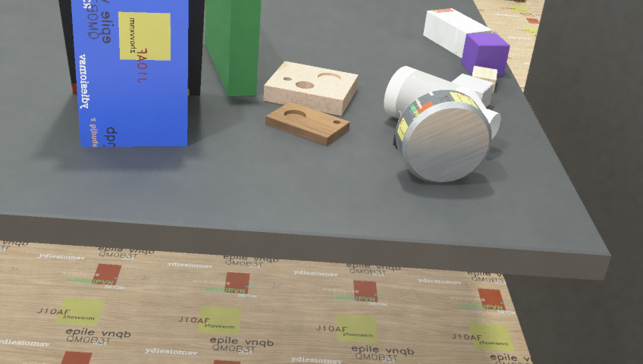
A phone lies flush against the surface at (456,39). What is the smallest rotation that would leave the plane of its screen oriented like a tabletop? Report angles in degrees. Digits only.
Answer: 90
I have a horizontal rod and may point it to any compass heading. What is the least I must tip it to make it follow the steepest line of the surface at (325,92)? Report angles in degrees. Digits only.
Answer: 2
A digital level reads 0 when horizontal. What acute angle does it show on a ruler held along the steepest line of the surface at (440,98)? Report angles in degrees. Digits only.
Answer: 14
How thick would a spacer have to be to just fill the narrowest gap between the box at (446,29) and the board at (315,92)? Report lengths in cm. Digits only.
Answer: 19.0
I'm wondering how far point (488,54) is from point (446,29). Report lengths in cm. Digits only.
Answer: 9.8
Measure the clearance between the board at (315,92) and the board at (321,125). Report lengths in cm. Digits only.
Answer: 0.9
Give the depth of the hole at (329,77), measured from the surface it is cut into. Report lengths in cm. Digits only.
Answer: 0.3
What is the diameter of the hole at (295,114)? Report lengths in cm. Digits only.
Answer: 2.3
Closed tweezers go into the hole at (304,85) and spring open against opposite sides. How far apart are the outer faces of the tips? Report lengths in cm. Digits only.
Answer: 2.1
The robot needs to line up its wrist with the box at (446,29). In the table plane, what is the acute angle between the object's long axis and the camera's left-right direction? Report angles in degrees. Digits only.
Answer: 61
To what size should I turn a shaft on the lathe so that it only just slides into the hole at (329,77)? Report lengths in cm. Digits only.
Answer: 2.7
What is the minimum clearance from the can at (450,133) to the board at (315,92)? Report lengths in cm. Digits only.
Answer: 11.7
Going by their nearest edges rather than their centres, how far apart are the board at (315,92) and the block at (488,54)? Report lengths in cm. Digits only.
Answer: 16.3
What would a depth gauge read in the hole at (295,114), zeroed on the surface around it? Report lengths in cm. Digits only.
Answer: 0.4
